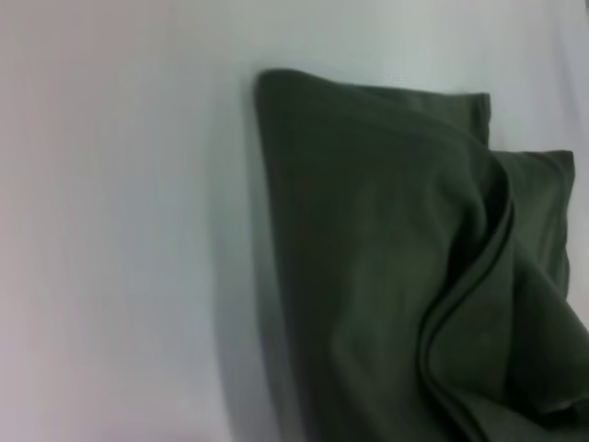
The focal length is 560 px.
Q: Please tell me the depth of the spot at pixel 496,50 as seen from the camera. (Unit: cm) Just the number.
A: 43.1
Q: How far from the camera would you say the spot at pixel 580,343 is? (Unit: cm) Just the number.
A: 25.0
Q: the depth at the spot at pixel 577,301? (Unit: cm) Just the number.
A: 47.5
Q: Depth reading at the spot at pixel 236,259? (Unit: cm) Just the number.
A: 19.9
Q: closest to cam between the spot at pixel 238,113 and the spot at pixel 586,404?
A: spot at pixel 238,113
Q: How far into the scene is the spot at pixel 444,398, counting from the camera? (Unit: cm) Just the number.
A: 22.5
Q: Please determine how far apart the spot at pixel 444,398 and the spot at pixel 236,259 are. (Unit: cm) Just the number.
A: 10.2
